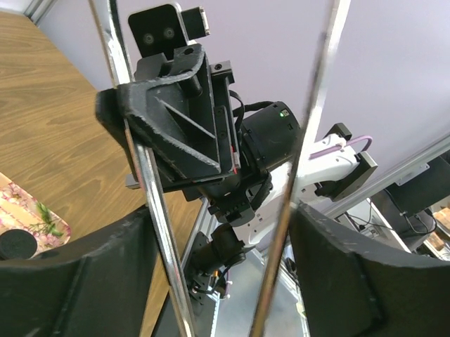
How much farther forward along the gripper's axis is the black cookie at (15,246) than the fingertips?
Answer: Approximately 68 millimeters
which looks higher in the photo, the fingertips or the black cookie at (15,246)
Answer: The fingertips
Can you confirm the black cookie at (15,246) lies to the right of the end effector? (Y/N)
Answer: N
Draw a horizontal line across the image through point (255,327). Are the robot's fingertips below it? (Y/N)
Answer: N
